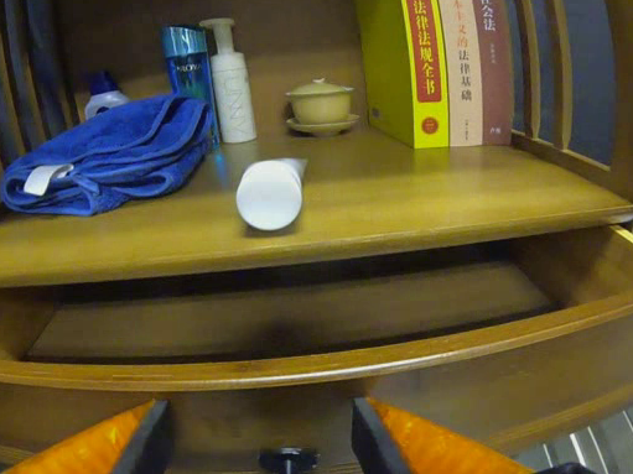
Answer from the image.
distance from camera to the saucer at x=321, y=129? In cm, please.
Estimated at 48 cm.
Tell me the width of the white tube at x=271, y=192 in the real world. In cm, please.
4 cm
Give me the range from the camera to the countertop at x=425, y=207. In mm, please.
Its depth is about 249 mm.
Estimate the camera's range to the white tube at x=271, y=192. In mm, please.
Looks like 225 mm.
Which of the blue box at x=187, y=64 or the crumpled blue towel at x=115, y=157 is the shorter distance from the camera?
the crumpled blue towel
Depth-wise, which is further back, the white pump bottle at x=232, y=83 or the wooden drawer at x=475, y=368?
Looks like the white pump bottle.
